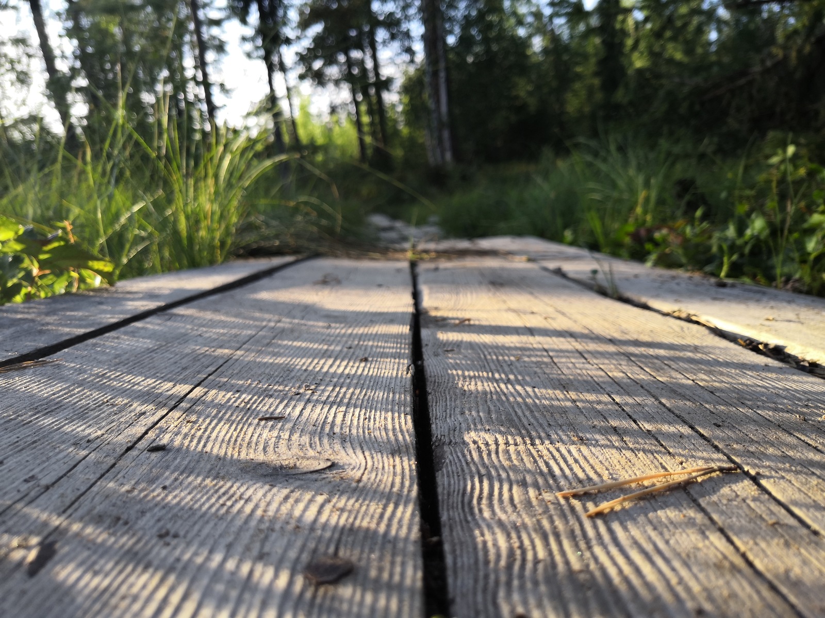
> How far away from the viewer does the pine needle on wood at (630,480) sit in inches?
around 7.1 in
